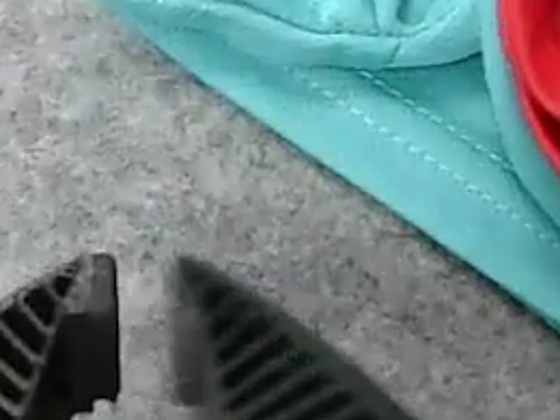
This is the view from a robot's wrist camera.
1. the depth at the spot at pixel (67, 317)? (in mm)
Approximately 115 mm.
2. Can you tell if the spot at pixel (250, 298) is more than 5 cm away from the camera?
Yes.
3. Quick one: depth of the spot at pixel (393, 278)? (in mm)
Approximately 154 mm.
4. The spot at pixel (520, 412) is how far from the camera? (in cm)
Approximately 15 cm.
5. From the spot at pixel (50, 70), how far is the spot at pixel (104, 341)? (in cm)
Approximately 6 cm.
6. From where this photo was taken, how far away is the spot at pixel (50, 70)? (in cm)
Approximately 15 cm.
